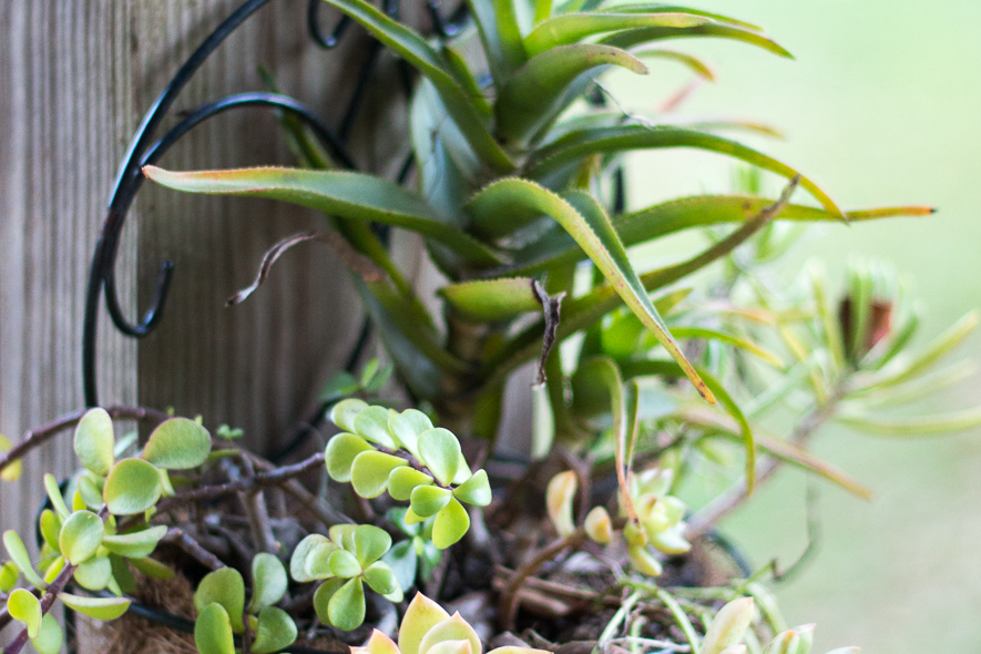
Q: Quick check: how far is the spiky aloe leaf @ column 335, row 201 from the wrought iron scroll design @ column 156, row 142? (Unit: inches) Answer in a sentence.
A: The distance is about 4.0 inches.
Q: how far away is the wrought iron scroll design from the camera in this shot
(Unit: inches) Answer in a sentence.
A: Its depth is about 27.0 inches.
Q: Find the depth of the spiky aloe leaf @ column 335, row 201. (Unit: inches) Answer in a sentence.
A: It's 24.5 inches away.
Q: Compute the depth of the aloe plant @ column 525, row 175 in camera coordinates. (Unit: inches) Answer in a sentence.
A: I'd estimate 26.0 inches.
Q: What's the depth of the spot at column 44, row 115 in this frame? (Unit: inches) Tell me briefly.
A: Roughly 27.8 inches from the viewpoint.
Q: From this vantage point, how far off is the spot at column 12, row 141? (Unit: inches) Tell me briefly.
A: Approximately 28.0 inches.
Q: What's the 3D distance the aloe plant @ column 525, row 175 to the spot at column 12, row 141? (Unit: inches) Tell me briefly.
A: Estimated: 8.3 inches.
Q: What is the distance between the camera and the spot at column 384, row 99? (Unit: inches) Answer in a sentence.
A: It's about 30.2 inches away.
